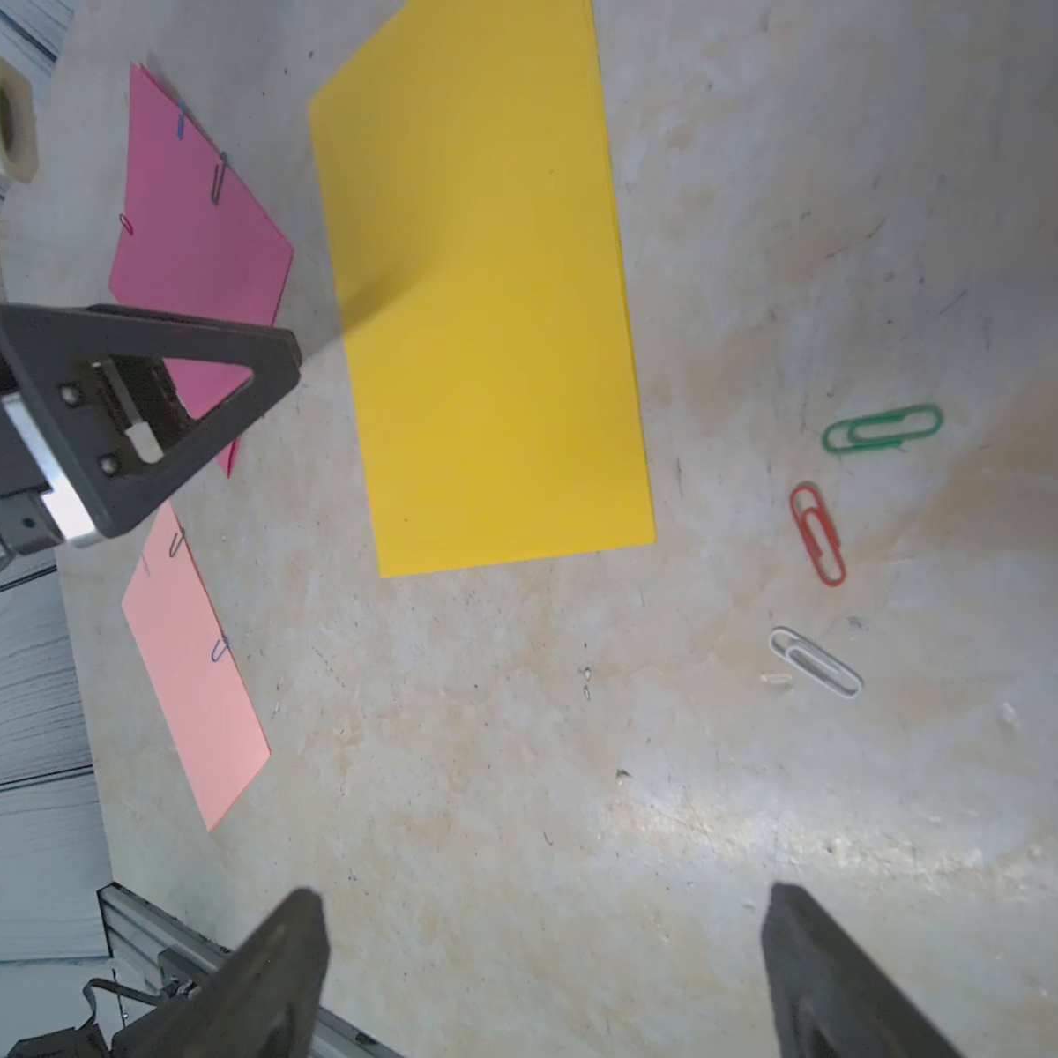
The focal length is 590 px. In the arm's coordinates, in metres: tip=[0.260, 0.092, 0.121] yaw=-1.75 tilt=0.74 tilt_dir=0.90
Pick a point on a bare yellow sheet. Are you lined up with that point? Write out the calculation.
Bare yellow sheet: at (491, 301)
Going straight down, the gripper lands at: (779, 701)
Offset right in the picture ≈ -0.114 m
Offset up in the picture ≈ 0.124 m
Picture right, in the arm's axes = (cos(yaw), sin(yaw)) = (cos(-1.75), sin(-1.75)) = (-0.178, -0.984)
Picture up, in the arm's axes = (-sin(yaw), cos(yaw)) = (0.984, -0.178)
Move = offset right · picture right + offset up · picture up = -0.114 · (-0.178, -0.984) + 0.124 · (0.984, -0.178) = (0.142, 0.090) m
Target = tip + move = (0.260, 0.092) + (0.142, 0.090) = (0.402, 0.182) m
Distance to move = √(0.142² + 0.090²) = 0.168 m
Lined up (within 0.02 m)? 0.168 ≥ 0.02, so no
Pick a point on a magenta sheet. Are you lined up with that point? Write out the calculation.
Magenta sheet: at (197, 237)
Going straight down, the gripper lands at: (779, 701)
Offset right in the picture ≈ -0.357 m
Offset up in the picture ≈ 0.194 m
Picture right, in the arm's axes = (cos(yaw), sin(yaw)) = (cos(-1.75), sin(-1.75)) = (-0.178, -0.984)
Picture up, in the arm's axes = (-sin(yaw), cos(yaw)) = (0.984, -0.178)
Move = offset right · picture right + offset up · picture up = -0.357 · (-0.178, -0.984) + 0.194 · (0.984, -0.178) = (0.254, 0.317) m
Target = tip + move = (0.260, 0.092) + (0.254, 0.317) = (0.514, 0.409) m
Distance to move = √(0.254² + 0.317²) = 0.406 m
Lined up (within 0.02 m)? 0.406 ≥ 0.02, so no
